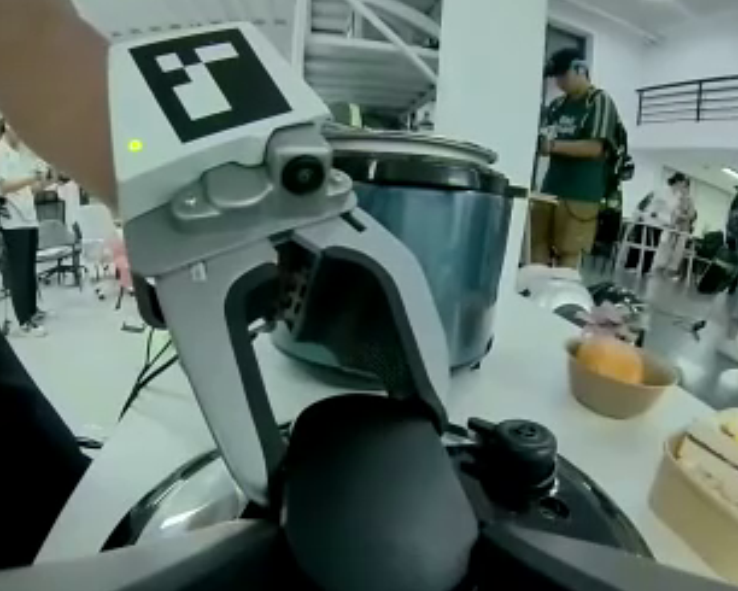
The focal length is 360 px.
Say the depth of the spot at pixel (418,464). Measure in centimeters. Answer: Maybe 11.3 cm.
Say the depth of the spot at pixel (435,411). Measure in centimeters. Answer: Maybe 14.2 cm.
Say the depth of the spot at pixel (280,199). Measure in centimeters. Answer: Maybe 15.3 cm.
Say the depth of the spot at pixel (230,370). Measure in centimeters. Answer: Maybe 12.2 cm.
Say the depth of the spot at pixel (112,85). Measure in centimeters. Answer: Maybe 11.8 cm.
Say the depth of the spot at pixel (669,66). Measure in centimeters. Answer: Maybe 523.1 cm.
Determine the distance from the spot at pixel (280,199) to the spot at pixel (418,464). Measure in centimeters. Answer: My estimate is 11.9 cm.
